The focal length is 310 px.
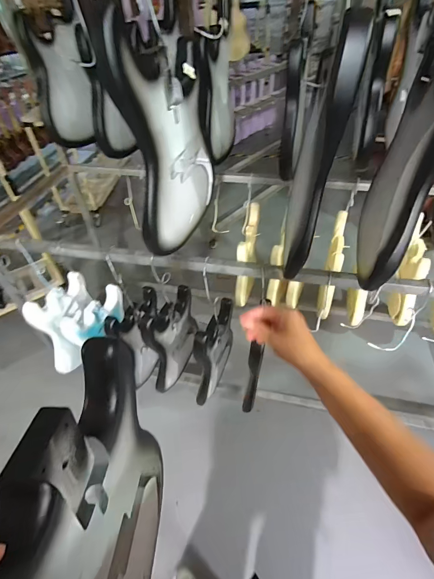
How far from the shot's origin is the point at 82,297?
4.180 ft

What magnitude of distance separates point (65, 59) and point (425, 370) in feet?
6.32

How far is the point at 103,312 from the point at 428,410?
1388 mm

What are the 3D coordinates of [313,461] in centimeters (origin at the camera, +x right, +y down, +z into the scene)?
(36.1, 64.4, 114.5)

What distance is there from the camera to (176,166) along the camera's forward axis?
0.71 metres

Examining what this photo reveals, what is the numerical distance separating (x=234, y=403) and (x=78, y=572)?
42.54 inches

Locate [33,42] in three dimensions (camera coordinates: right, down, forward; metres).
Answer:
(-0.578, -0.778, 0.963)

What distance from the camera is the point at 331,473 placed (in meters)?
1.10

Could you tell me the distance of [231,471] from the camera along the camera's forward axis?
118.8 centimetres

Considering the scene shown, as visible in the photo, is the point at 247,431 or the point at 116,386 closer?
the point at 116,386

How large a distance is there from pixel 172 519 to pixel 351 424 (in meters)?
1.02

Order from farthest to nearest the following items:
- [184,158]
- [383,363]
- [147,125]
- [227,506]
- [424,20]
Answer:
[383,363], [227,506], [424,20], [184,158], [147,125]

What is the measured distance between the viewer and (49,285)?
5.841ft

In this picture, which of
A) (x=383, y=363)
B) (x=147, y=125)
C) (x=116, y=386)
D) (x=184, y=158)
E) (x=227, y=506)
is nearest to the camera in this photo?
(x=116, y=386)

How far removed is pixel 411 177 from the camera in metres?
0.52

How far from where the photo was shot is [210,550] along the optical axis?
1055 mm

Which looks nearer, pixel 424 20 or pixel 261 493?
pixel 424 20

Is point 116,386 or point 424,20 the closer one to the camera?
point 116,386

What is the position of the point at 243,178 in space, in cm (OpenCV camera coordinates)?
(10.5, -43.8, 121.2)

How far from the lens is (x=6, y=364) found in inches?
69.49

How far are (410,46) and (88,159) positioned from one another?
1.96 meters

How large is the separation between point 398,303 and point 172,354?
105.2cm

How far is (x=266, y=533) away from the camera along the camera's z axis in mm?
1079
